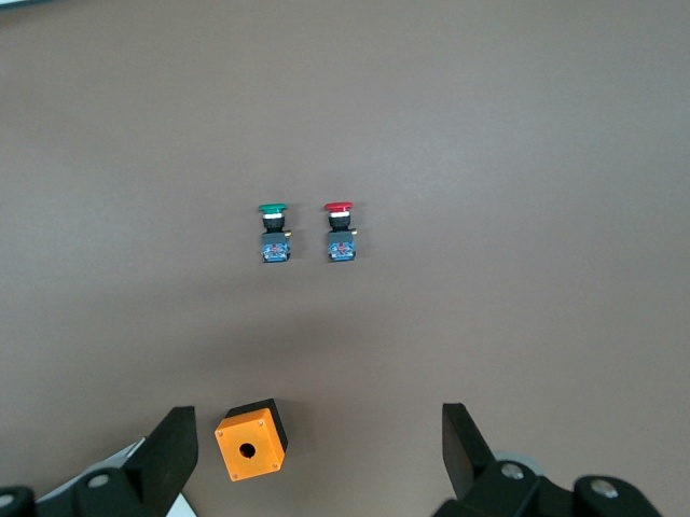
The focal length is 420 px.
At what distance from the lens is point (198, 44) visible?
1.828ft

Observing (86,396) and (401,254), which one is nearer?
(401,254)

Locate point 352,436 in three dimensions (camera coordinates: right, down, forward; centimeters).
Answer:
(0.7, 26.5, 62.2)

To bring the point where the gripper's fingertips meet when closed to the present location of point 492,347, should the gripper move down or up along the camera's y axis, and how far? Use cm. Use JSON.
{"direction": "down", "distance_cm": 6.5}

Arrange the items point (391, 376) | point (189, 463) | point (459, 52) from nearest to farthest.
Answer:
point (189, 463), point (459, 52), point (391, 376)

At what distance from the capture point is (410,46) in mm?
546

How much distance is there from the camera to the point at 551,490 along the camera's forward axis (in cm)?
10.4

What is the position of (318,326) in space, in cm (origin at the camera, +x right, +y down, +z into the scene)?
(-4.2, 9.6, 60.2)

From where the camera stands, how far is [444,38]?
0.54m

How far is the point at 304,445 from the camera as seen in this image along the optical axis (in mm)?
627

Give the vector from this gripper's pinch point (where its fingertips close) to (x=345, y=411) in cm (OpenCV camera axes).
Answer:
(0.8, 16.6, 45.4)

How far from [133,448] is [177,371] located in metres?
0.13

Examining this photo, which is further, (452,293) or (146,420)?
(146,420)

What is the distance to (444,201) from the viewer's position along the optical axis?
1.877 ft

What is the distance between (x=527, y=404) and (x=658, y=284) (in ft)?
0.81

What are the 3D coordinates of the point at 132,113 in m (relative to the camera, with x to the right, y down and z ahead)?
(-0.298, -0.203, 0.573)

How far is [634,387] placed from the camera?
1.953 feet

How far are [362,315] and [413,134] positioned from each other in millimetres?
260

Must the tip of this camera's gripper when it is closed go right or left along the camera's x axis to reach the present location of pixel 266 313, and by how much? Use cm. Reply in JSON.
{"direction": "left", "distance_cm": 10.5}

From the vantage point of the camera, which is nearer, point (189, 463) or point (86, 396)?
point (189, 463)

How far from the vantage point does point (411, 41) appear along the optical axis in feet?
1.79

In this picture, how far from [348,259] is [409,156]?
0.529 feet

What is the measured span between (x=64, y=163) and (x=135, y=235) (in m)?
0.14

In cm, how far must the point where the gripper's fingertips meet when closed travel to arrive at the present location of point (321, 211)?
43.7

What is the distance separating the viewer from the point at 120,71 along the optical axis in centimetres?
56.6

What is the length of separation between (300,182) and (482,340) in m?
0.34

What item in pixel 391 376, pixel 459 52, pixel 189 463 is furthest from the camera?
pixel 391 376
